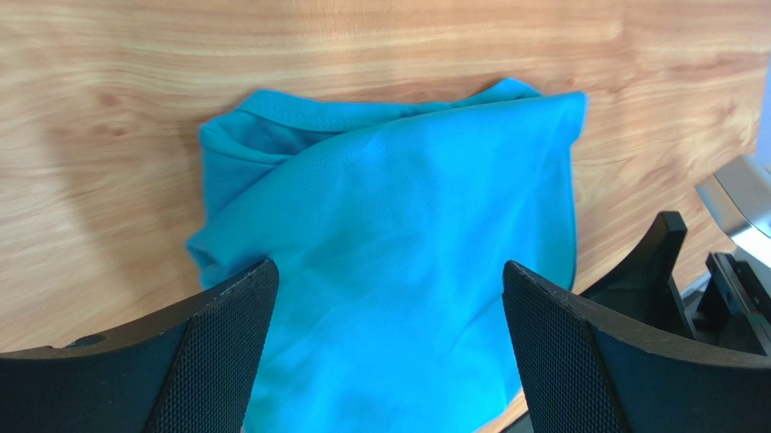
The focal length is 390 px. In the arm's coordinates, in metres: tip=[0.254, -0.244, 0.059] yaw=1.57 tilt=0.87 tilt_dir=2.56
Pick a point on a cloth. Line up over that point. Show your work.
Cloth: at (389, 196)
Going straight down, the gripper lands at: (347, 250)
Offset right in the picture ≈ 0.020 m
Offset up in the picture ≈ 0.024 m
Picture right, in the arm's axes = (cos(yaw), sin(yaw)) = (cos(1.57), sin(1.57)) = (0.001, 1.000)
Picture up, in the arm's axes = (-sin(yaw), cos(yaw)) = (-1.000, 0.001)
Move = offset right × picture right + offset up × picture up = 0.020 × (0.001, 1.000) + 0.024 × (-1.000, 0.001) = (-0.024, 0.020) m
New position = tip + move = (0.254, -0.244) + (-0.024, 0.020) = (0.230, -0.224) m
Distance to move = √((-0.024)² + 0.020²) = 0.031 m
Lined up to begin with (within 0.02 m)? 0.031 ≥ 0.02, so no
